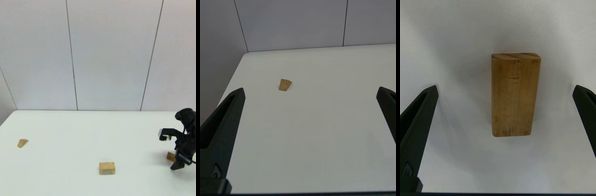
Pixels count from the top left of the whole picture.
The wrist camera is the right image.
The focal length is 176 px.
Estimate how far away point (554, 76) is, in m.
0.16
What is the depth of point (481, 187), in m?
0.22
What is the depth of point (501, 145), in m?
0.19
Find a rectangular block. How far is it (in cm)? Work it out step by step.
Position in the image: (514, 95)
Endpoints: (491, 95), (536, 95)
Span in pixels = 536 − 491 = 45 px
Actual span ≈ 3.4 cm
Distance = focal length × actual span / span in pixels = 176 × 3.4 / 45 = 13.3 cm
